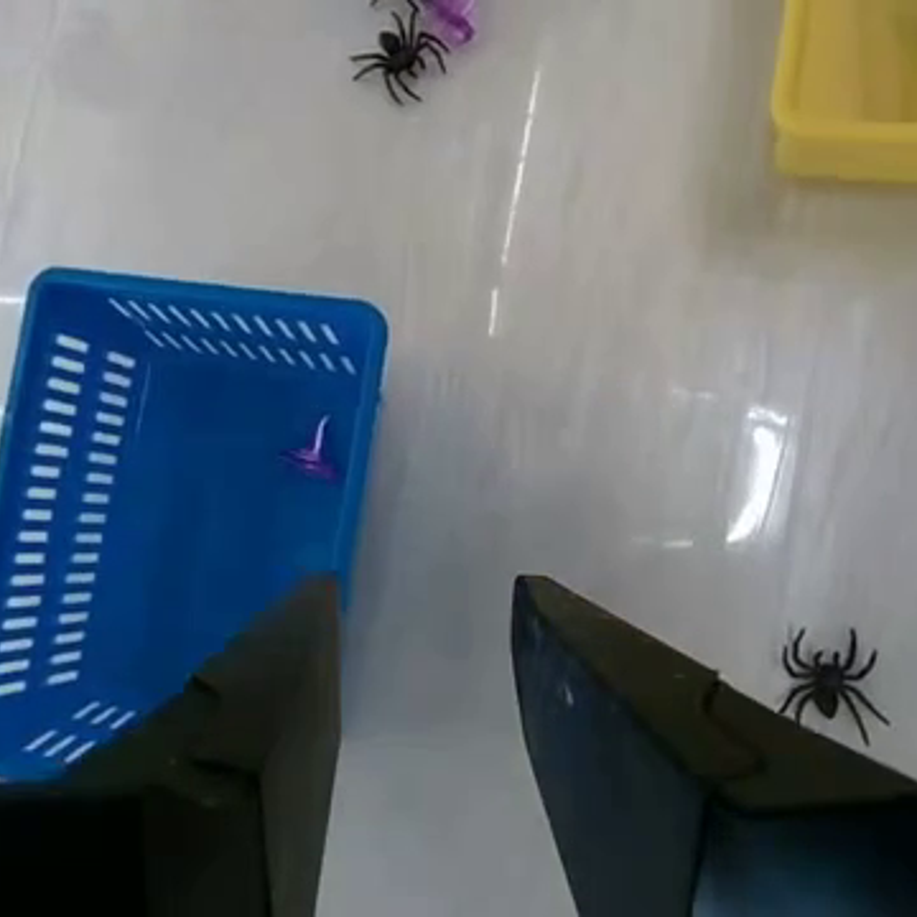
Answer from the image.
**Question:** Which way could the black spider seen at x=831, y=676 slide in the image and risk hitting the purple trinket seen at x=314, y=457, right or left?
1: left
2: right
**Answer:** 1

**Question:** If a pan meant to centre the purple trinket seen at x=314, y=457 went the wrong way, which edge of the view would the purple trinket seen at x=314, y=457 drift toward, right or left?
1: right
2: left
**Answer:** 2

